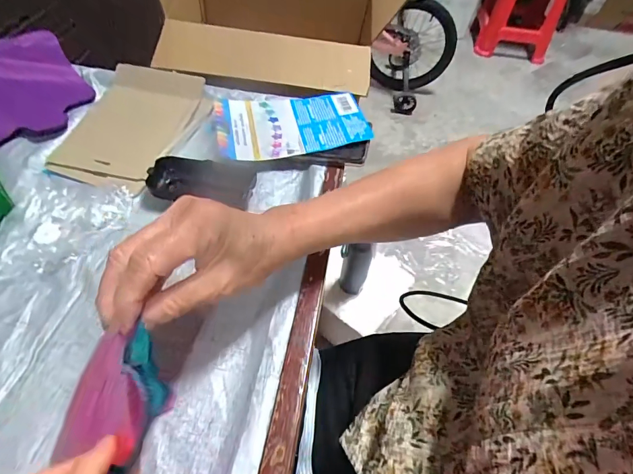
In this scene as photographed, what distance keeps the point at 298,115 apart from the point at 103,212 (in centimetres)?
25.7

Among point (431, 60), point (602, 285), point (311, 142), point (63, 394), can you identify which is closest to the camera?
point (602, 285)

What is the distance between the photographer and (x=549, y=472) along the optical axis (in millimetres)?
202

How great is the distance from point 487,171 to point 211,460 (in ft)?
1.03

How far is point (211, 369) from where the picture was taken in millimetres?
316

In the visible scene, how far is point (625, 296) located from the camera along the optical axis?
0.21 m

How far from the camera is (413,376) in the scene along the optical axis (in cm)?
37.7

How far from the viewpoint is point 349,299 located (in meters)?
1.00

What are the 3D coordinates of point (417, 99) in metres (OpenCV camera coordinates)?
(0.502, -0.682, 1.919)

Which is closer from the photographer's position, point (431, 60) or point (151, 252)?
point (151, 252)

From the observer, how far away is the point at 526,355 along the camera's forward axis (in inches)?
9.84

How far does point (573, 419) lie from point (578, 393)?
0.01m

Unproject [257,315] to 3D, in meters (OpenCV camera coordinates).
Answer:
(-0.052, 0.069, 0.341)

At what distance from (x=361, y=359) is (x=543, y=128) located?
34.7cm

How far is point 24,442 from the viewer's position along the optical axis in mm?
279

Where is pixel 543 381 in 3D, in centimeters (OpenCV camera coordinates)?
(13.2, 8.4, 22.5)

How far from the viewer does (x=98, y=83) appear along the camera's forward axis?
537 mm

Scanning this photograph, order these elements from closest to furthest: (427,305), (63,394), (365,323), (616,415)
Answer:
(616,415), (63,394), (365,323), (427,305)

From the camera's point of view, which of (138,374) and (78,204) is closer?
(138,374)

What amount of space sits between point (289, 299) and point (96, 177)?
0.27m

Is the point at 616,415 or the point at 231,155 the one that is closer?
the point at 616,415

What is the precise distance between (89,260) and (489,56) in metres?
2.58

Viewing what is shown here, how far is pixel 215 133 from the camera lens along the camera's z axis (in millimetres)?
463
